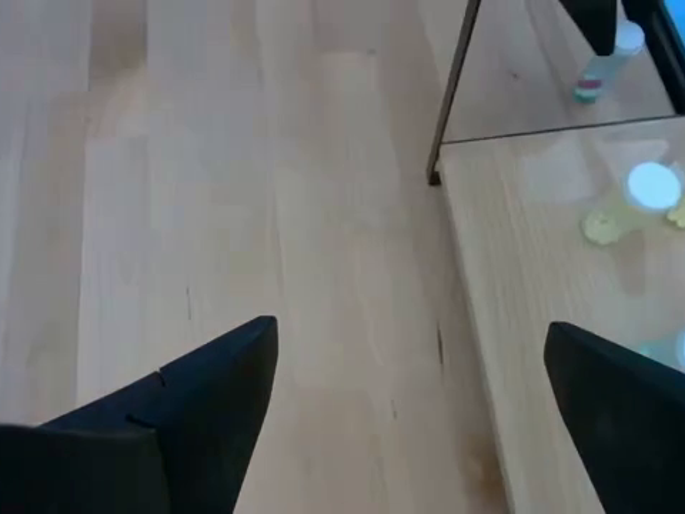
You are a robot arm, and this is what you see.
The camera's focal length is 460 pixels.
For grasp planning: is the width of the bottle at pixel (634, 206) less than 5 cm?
Yes.
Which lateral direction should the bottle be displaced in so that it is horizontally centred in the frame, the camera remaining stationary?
left
